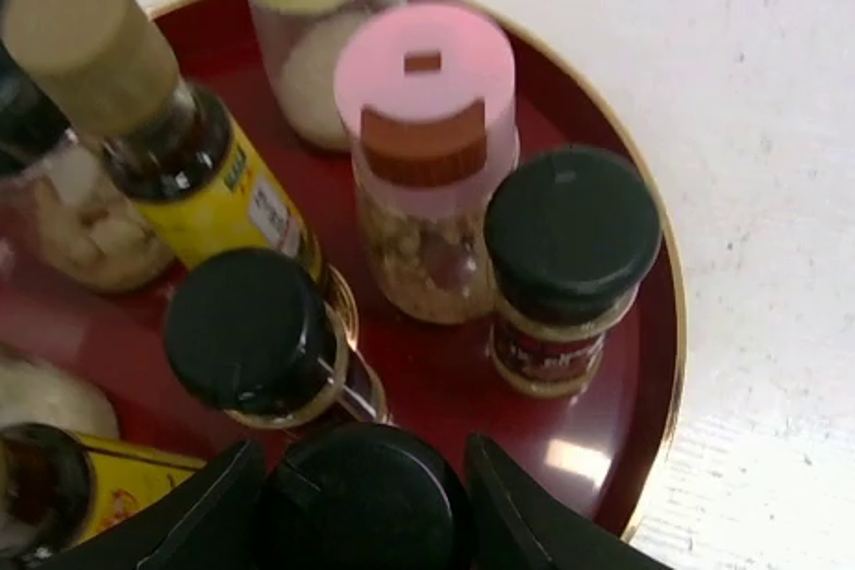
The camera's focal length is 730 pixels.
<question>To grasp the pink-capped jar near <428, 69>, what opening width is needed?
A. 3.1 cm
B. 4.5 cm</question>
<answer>B. 4.5 cm</answer>
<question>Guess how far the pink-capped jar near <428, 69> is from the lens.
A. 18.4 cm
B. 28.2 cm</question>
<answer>A. 18.4 cm</answer>
